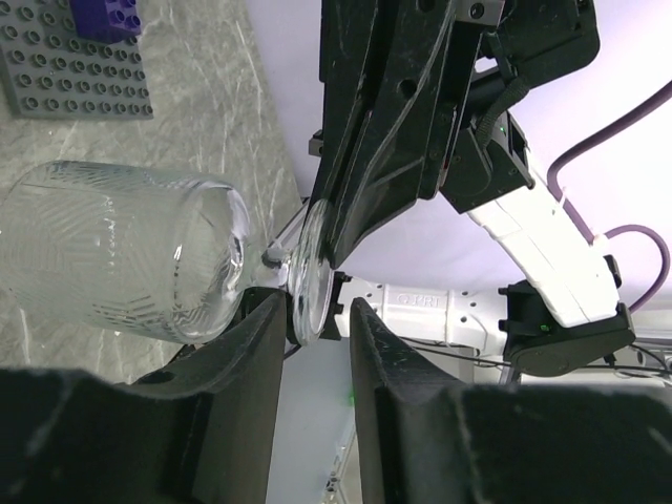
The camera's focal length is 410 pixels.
In the actual world, the surface at (66, 47) is how far from the surface at (112, 109)? Use a full sentence. The direct distance between the surface at (66, 47) and the surface at (112, 109) works out to 5.6 cm.
Of the surface at (490, 374) and the surface at (399, 359), which is a longer way from the camera? Use a full sentence. Between the surface at (490, 374) and the surface at (399, 359), the one lying at greater depth is the surface at (490, 374).
Which is closer: the surface at (487, 192), the surface at (112, 109)? Use a full sentence. Of the surface at (487, 192) and the surface at (112, 109), the shallower in depth is the surface at (487, 192).
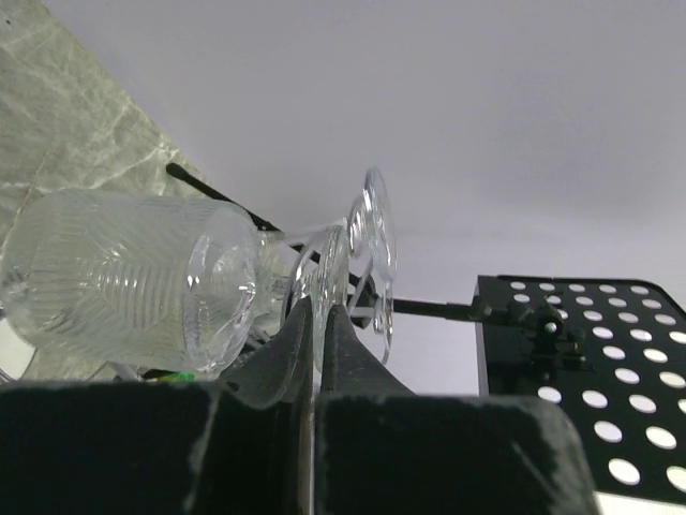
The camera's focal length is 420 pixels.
In the actual world, the surface at (444, 391) is how far from the surface at (249, 103)? Use a full sentence. The direct distance between the surface at (444, 391) and the surface at (249, 103) works out to 85.1 cm.
Of the surface at (254, 500) and the surface at (444, 391), which is a longer way from the camera? Use a full sentence. Between the surface at (254, 500) and the surface at (444, 391), the one lying at greater depth is the surface at (444, 391).
Which is closer: the surface at (474, 237), the surface at (249, 103)? Use a full sentence. Of the surface at (474, 237) and the surface at (249, 103), the shallower in depth is the surface at (249, 103).
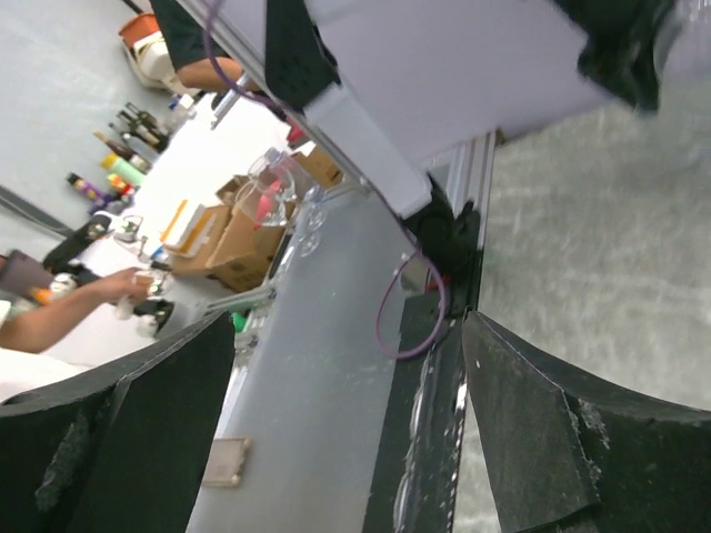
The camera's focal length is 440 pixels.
In the actual world, the surface at (97, 142) is how far from the surface at (241, 19)? Use a full sentence. The direct distance between the surface at (97, 142) and the surface at (241, 19) works out to 219.9 cm.
Of the surface at (471, 269) and the surface at (63, 83), which is a longer way from the camera? Use a full sentence. Between the surface at (471, 269) and the surface at (63, 83), the one lying at greater depth is the surface at (63, 83).
Which is closer: the surface at (632, 337), the surface at (241, 19)? Use a full sentence. Of the surface at (632, 337) and the surface at (241, 19), the shallower in depth is the surface at (632, 337).
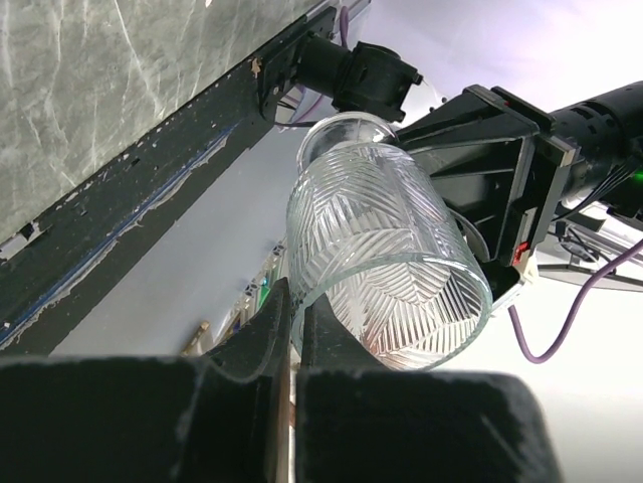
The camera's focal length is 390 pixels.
In the actual world, the surface at (630, 221) is how far from the surface at (358, 243)? Use a full sentence. The direct distance between the surface at (630, 221) and the surface at (358, 243) works out to 27.5 cm.
Of the surface at (401, 197) and the surface at (36, 92), which is a longer way from the camera? Use a full sentence. Between the surface at (401, 197) and the surface at (36, 92), the one lying at greater depth is the surface at (36, 92).
Which is closer: the surface at (358, 243), the surface at (42, 85)? Use a full sentence. Of the surface at (358, 243) and the surface at (42, 85), the shallower in depth is the surface at (358, 243).
